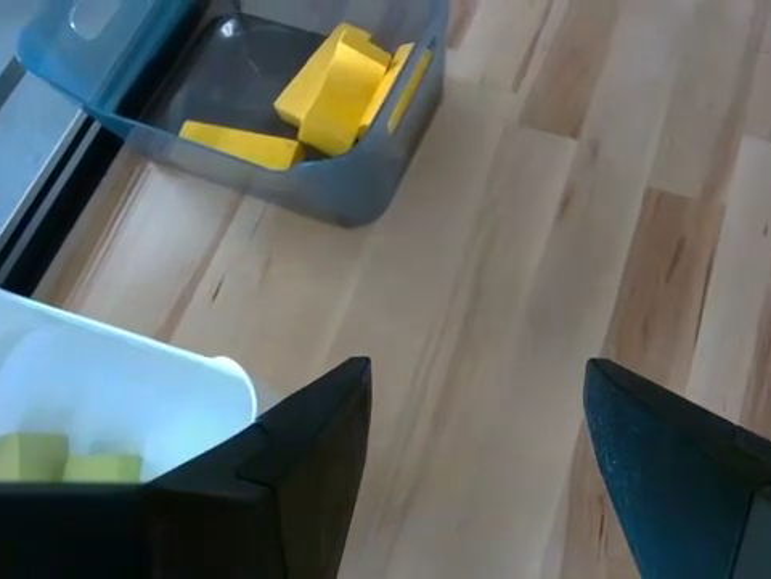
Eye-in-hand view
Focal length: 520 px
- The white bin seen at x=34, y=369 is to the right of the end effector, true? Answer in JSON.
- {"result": false}
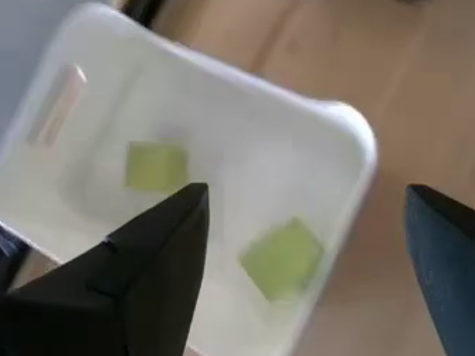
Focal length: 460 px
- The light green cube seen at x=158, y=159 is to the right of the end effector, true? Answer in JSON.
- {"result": false}
